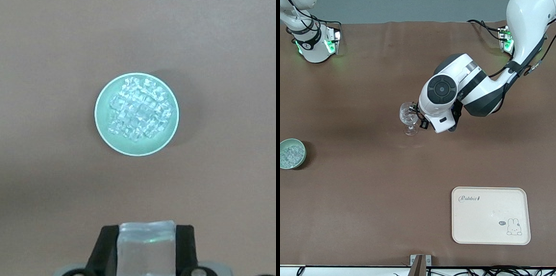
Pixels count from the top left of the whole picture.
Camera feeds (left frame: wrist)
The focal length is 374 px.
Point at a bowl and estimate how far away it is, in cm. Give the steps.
Pixel: (100, 109)
Edges: (94, 114), (179, 114)
Size in the image = 179 - 94 = 85 px
True size ≈ 13.7 cm
Depth = focal length × true size / size in the image = 374 × 13.7 / 85 = 60.3 cm
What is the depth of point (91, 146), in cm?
65.6
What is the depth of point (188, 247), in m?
0.136
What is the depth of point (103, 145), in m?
0.656
